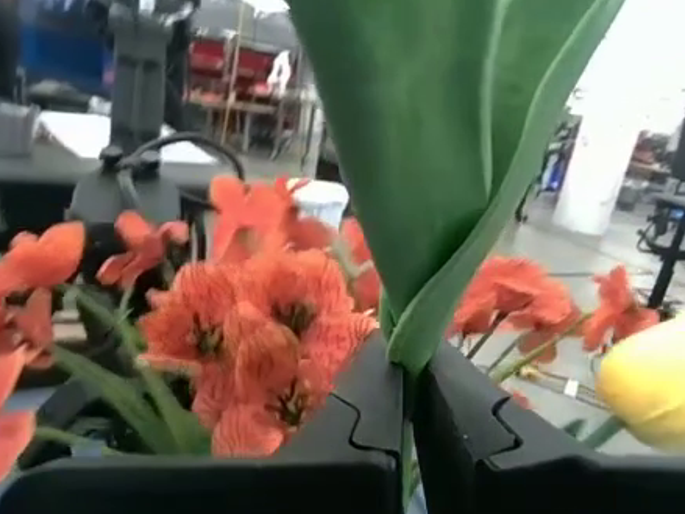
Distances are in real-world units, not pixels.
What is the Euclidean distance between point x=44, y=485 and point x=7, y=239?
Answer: 942 mm
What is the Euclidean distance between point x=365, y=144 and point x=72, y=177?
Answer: 886 mm
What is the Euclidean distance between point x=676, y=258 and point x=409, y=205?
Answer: 3409 mm
